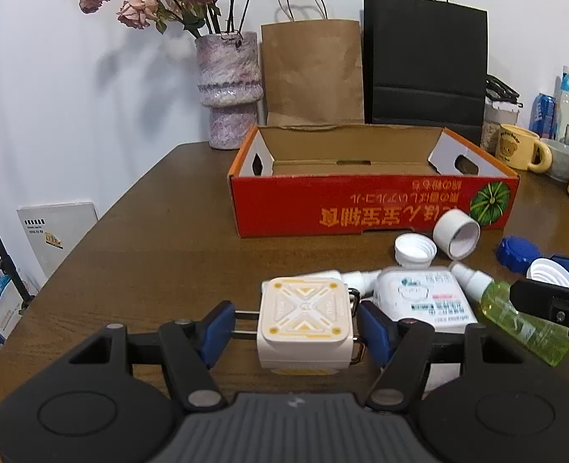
sensor-to-tabletop at pixel [152, 251] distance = 32.7 centimetres
range the red cardboard box at pixel [367, 208] to the point at [199, 455] = 29.6 centimetres
closest between the point at [360, 4] and the red cardboard box at pixel [367, 208] = The red cardboard box at pixel [367, 208]
the point at [257, 86] distance from lens = 58.7 centimetres
depth to the point at [194, 452] = 4.3 centimetres
